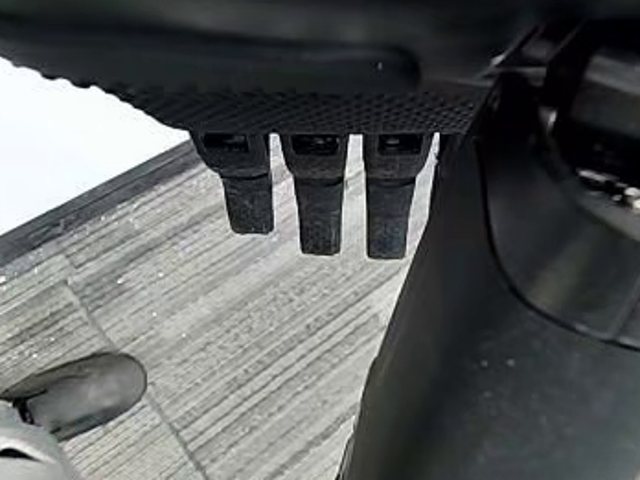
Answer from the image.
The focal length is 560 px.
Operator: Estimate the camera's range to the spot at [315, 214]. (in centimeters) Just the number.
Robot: 16.7
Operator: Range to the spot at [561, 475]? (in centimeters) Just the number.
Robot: 6.0
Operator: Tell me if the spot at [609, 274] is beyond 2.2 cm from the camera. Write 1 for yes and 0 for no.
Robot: 1
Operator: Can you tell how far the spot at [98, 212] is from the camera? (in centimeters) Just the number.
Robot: 59.9
